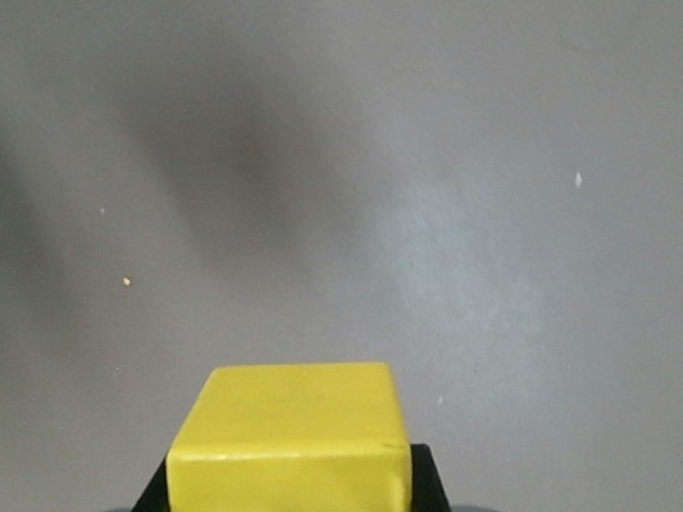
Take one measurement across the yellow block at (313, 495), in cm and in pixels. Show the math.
Physical size ~ 5.1 cm
Edge pixels: (169, 495), (410, 495)
Size in the image = 410 - 169 = 241 px
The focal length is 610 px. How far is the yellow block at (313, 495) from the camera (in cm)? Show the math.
Depth = focal length * physical size / size in the image = 610 * 5.1 / 241 = 12.9 cm
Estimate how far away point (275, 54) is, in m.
0.345
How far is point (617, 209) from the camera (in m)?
0.352
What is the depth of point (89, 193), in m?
0.359
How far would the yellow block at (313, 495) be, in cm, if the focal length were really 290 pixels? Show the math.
Depth = focal length * physical size / size in the image = 290 * 5.1 / 241 = 6.1 cm
